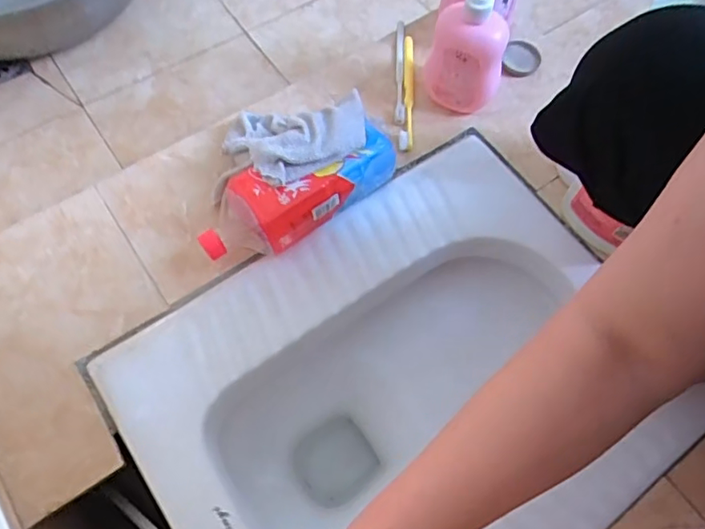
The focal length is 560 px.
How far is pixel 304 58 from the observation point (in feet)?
3.237

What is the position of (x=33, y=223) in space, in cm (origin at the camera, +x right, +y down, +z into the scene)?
(-36.1, -4.7, 63.9)

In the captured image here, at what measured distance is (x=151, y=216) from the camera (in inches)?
25.35

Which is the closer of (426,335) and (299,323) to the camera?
(299,323)

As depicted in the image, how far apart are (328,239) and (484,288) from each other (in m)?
0.195

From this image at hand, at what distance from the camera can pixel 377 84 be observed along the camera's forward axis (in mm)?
729

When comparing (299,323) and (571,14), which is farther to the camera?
(571,14)

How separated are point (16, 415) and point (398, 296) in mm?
403

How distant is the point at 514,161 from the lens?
680mm

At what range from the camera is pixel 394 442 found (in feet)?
2.243

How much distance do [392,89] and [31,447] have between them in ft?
1.907

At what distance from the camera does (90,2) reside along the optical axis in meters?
0.943

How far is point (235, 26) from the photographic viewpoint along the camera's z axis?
3.508ft

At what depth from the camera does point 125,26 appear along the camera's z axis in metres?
1.025

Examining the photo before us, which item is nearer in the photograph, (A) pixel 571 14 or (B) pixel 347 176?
(B) pixel 347 176

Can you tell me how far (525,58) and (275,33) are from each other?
0.515 m

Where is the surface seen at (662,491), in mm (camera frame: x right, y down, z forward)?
(297, 218, 527)

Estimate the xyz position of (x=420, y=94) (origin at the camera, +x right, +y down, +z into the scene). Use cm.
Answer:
(8.9, -22.0, 71.9)

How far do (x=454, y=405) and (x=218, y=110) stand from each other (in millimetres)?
612

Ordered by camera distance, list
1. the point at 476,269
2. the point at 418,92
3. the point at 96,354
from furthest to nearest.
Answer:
the point at 418,92 > the point at 476,269 > the point at 96,354

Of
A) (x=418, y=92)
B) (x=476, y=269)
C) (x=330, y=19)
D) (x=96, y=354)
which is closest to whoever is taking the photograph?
(x=96, y=354)

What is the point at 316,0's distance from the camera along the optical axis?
1077 millimetres

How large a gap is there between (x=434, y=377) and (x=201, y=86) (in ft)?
2.082
